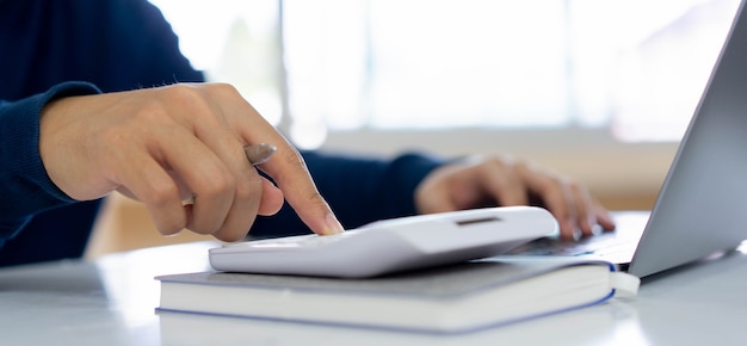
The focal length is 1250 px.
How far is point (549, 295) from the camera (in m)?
0.54
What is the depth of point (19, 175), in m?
0.71
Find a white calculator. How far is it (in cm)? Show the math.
Location: (391, 245)
Edge pixels: (210, 264), (556, 223)
Size in the image = √((556 - 210)² + (264 - 223)²) = 348 px
True size ≈ 15.2 cm
Distance from the camera = focal length · true size / size in the image = 1250 · 15.2 / 348 = 54.6 cm
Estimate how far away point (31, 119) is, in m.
0.70
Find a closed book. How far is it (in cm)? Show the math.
Location: (403, 296)
Edge pixels: (160, 303), (636, 289)
Size in the image = √((636 - 160)² + (303 - 289)²) = 476 px
True size ≈ 20.4 cm
Distance from the camera = focal length · true size / size in the image = 1250 · 20.4 / 476 = 53.6 cm
